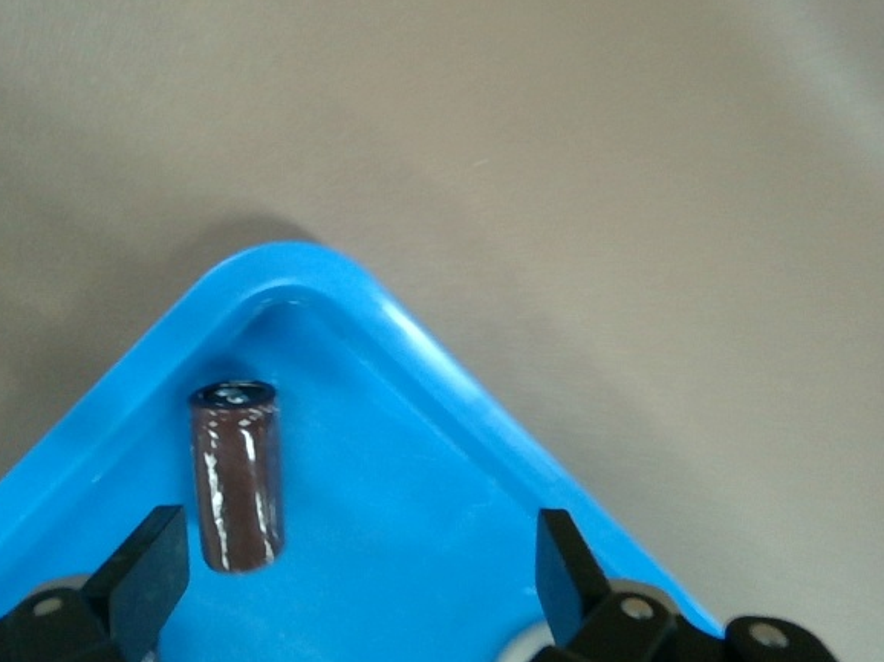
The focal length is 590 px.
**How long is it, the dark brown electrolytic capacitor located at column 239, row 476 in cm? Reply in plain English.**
Looks like 6.3 cm.

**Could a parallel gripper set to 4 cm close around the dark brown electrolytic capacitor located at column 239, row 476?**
Yes

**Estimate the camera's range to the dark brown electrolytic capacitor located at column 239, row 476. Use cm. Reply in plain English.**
Approximately 19.2 cm.

